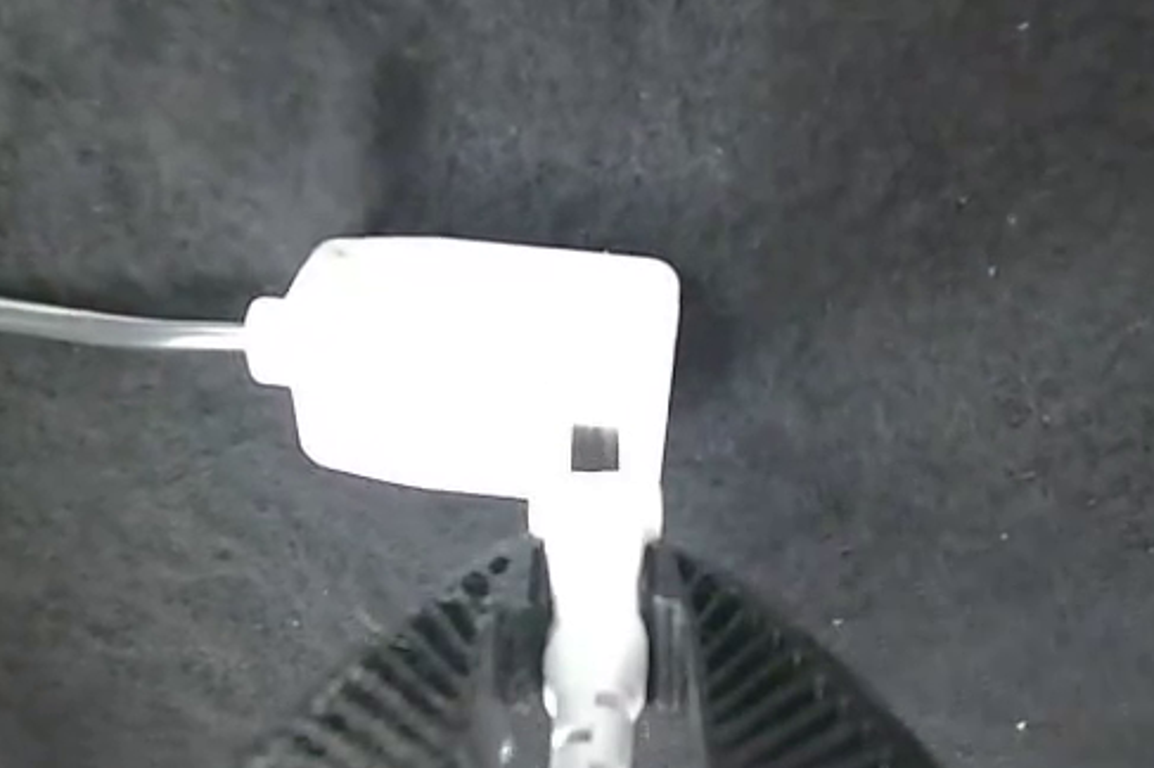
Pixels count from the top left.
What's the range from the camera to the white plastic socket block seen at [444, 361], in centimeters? 14.0 centimeters
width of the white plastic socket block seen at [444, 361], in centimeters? 3.5 centimeters
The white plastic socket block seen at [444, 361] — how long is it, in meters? 0.056 meters
